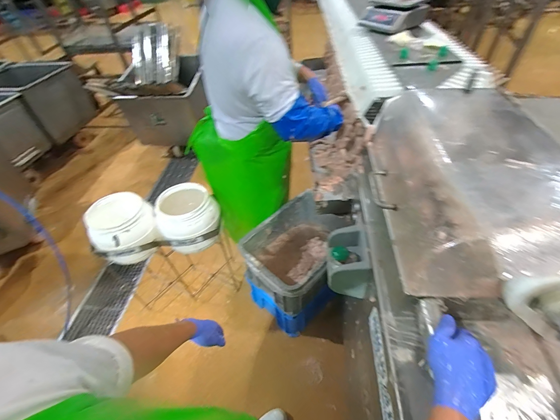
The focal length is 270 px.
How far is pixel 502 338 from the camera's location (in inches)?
21.43

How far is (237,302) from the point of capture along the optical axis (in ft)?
5.386

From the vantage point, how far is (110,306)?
173.4 centimetres

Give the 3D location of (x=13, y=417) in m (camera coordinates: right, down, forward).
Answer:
(-0.172, 0.134, 0.175)

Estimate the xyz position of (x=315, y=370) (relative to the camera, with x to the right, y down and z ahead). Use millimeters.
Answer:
(174, 791, 1338)

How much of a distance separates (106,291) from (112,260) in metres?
0.788

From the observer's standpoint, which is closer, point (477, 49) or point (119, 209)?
point (119, 209)

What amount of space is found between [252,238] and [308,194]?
40.0 cm

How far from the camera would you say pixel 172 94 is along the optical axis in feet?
7.405

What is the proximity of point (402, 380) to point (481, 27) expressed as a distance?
2.570m

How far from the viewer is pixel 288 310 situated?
126.5cm

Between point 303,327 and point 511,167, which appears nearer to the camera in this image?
point 511,167

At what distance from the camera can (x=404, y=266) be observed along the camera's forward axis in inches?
21.06

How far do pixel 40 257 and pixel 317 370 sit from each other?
2173 mm

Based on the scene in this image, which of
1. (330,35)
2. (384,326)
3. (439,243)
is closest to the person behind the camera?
(439,243)

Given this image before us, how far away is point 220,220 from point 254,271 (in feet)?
0.932

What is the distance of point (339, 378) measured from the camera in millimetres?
1271

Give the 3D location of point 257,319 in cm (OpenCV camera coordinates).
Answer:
(-13.1, 62.5, 155.1)

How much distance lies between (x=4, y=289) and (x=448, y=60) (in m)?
3.093

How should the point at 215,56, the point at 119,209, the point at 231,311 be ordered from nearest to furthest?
1. the point at 215,56
2. the point at 119,209
3. the point at 231,311

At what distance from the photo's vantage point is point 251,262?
1201 mm

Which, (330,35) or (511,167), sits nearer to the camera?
(511,167)

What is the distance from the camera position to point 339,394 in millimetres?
1228
